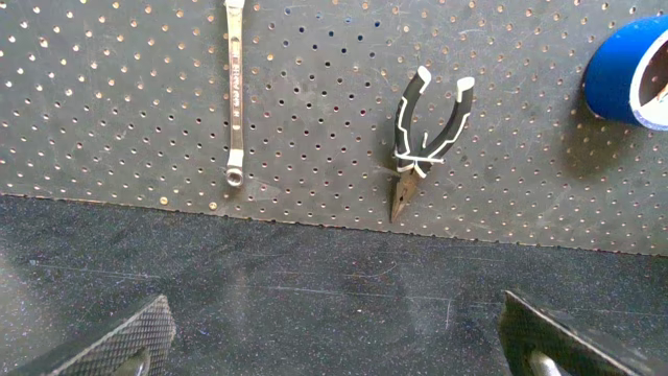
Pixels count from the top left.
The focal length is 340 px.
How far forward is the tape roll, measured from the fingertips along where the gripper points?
~232 millimeters
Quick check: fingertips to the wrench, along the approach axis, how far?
~237 millimeters
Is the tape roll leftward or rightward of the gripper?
right
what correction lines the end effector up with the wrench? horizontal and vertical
99 millimeters left; 14 millimeters up
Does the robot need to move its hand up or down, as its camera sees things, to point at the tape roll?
up
